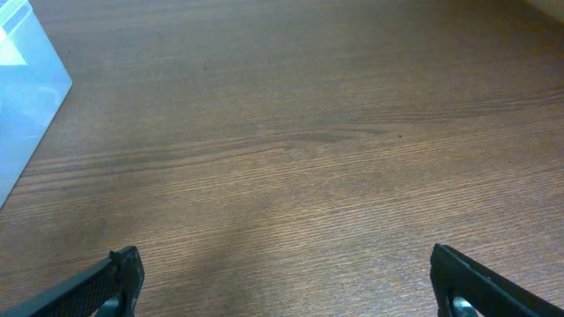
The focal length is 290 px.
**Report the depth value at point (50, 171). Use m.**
That's 0.254 m.

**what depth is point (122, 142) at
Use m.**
0.276 m.

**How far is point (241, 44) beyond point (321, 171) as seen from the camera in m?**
Just about 0.128 m.

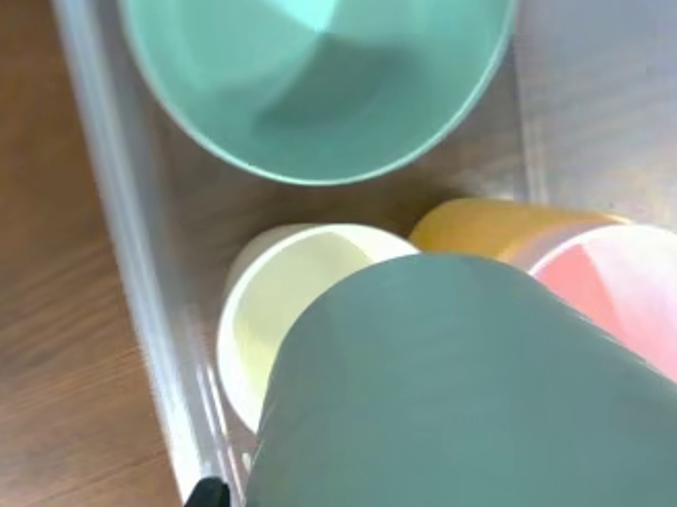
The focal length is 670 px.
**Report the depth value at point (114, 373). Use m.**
That's 0.285 m.

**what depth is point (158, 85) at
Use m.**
0.202 m.

